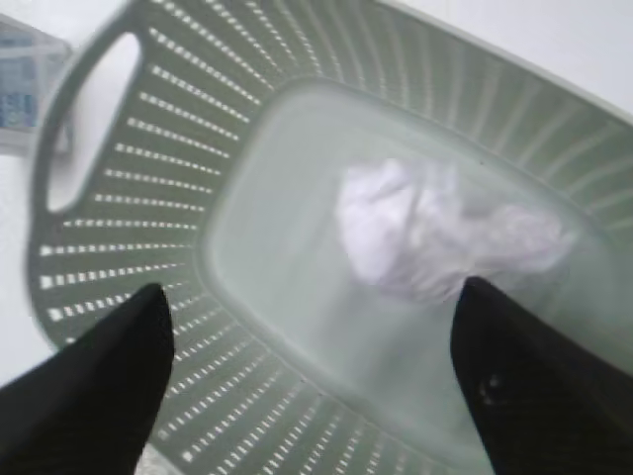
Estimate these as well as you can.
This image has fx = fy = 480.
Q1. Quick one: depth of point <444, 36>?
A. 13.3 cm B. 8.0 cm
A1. A

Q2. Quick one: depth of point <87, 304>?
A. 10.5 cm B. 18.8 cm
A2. B

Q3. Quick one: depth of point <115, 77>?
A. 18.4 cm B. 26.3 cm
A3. B

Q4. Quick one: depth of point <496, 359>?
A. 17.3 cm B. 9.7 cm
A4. B

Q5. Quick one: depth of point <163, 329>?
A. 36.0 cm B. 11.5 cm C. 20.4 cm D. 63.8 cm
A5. B

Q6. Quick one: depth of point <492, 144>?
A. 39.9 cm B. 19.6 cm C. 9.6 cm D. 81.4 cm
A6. B

